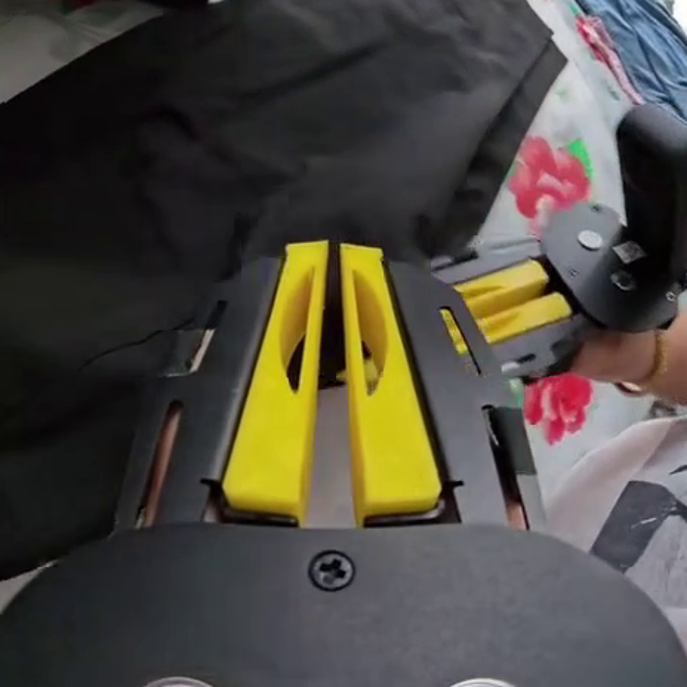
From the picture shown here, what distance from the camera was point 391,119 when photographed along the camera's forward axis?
1.086ft

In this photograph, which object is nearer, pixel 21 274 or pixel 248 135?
pixel 21 274

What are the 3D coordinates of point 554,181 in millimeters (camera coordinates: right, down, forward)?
(274, -196, 465)

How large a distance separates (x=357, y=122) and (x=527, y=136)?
0.880 feet

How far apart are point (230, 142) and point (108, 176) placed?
0.290 ft

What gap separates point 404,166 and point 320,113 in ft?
0.29

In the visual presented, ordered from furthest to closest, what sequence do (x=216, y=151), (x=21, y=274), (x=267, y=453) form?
(x=216, y=151) > (x=21, y=274) > (x=267, y=453)

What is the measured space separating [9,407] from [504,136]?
20.08 inches

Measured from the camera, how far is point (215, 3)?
25.3cm

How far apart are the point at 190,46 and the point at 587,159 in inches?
22.21

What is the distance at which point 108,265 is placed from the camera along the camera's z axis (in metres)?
0.22

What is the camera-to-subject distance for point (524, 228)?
1.382 feet

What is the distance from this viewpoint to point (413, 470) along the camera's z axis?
0.07 meters

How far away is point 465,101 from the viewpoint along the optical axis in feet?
1.26

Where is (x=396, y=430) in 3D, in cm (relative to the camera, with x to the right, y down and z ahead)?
(1.0, 1.6, 7.7)

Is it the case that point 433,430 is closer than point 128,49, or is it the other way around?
point 433,430

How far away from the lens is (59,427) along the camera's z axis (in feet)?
0.63

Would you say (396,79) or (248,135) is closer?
(248,135)

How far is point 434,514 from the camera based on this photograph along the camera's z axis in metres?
0.07

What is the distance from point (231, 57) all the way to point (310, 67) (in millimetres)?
69

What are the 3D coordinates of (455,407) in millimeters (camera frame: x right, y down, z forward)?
(22, 13, 80)

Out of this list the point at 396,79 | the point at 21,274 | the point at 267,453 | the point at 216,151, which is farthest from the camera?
the point at 396,79

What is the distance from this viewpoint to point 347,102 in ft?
1.01
